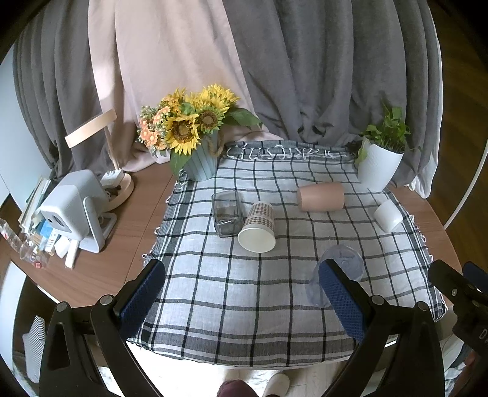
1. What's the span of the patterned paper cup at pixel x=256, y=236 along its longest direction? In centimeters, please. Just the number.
10.0
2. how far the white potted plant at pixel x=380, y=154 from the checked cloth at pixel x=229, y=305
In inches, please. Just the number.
20.5
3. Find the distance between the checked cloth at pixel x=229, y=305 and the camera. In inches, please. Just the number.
11.9
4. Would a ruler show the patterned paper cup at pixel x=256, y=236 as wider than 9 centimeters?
no
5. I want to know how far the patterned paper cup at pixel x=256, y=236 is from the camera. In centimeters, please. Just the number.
34.9
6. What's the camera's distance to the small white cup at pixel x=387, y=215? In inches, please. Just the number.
14.0
